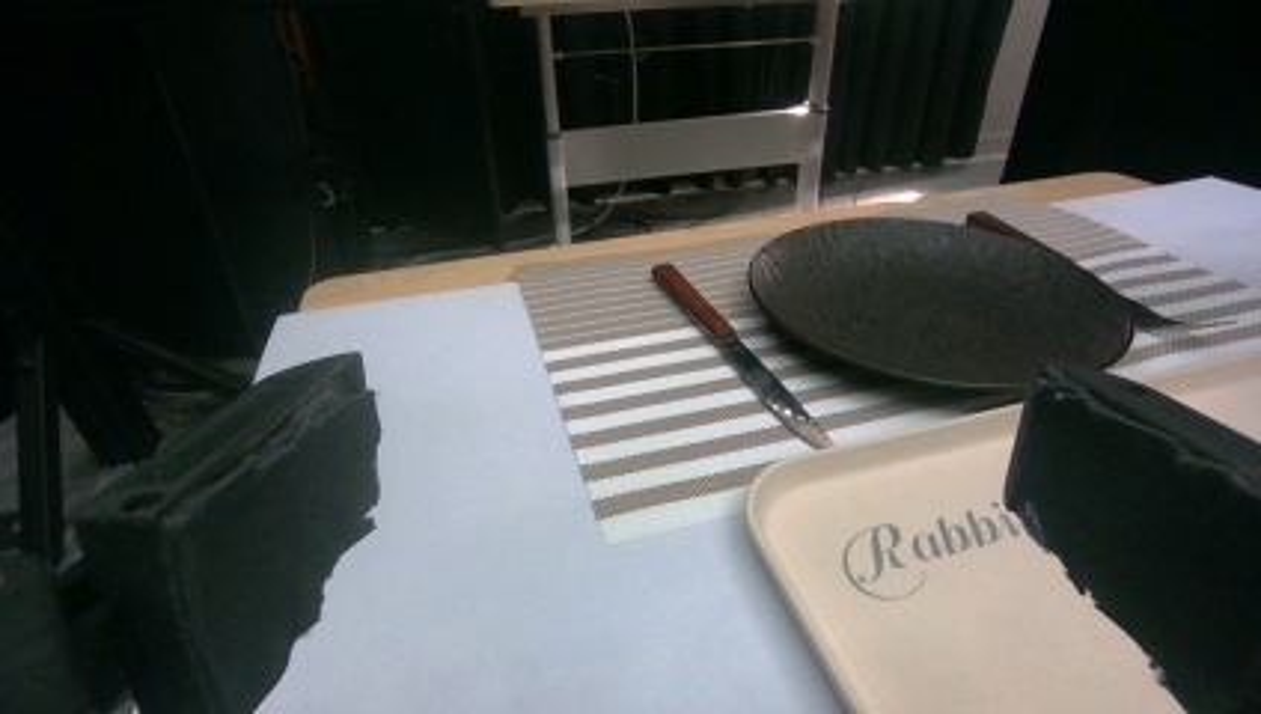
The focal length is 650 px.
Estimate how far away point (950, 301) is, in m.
0.391
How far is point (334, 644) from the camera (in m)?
0.223
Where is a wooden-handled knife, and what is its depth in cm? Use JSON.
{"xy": [736, 355], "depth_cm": 35.8}
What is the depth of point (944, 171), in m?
2.572
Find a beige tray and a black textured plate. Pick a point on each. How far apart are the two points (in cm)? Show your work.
Beige tray: pixel (953, 596), depth ≈ 22.8 cm
Black textured plate: pixel (938, 298), depth ≈ 39.6 cm
Offset in the image plane ≈ 14.2 cm
Depth offset = 39.6 - 22.8 = 16.8 cm
Straight-line distance = √(offset in the image plane² + depth offset²) = √(14.2² + 16.8²) = 22.0 cm
